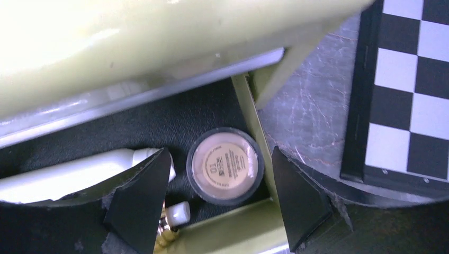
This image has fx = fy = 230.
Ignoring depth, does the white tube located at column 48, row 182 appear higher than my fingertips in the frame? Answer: nope
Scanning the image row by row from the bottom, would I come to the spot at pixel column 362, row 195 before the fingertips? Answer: yep
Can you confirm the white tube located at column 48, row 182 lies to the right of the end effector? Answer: nope
